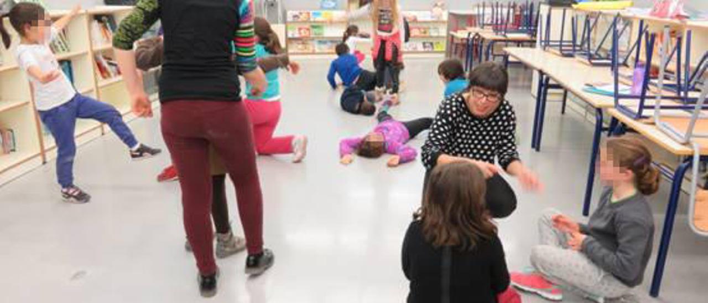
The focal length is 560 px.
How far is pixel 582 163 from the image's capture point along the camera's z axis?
407 cm

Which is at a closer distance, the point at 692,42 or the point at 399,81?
the point at 692,42

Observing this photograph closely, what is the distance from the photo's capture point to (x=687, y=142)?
85.9 inches

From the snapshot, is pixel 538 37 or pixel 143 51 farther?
pixel 538 37

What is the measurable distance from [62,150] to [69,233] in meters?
0.66

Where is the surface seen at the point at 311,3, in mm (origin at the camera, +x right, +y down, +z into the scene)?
(-772, -2711, 10156)

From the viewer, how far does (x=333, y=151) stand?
14.3 feet

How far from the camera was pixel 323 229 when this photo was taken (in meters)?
2.97

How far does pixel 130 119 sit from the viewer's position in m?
5.33

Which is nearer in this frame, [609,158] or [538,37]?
[609,158]

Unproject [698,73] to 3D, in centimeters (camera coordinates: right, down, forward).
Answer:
(197, -45, 319)

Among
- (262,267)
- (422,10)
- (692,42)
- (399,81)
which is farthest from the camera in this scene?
(422,10)

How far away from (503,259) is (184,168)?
117 centimetres

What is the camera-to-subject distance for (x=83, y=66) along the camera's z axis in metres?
4.78

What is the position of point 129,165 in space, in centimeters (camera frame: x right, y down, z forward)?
(-164, 10, 407)

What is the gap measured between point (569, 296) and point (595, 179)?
1.46 m

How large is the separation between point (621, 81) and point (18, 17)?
3.65 metres

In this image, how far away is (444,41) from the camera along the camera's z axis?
1022 cm

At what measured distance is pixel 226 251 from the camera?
8.68 ft

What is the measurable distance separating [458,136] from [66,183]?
8.10ft

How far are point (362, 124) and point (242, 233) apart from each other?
2474 mm

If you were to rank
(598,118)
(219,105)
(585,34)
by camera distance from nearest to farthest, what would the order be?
(219,105), (598,118), (585,34)

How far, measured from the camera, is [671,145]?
2.19m
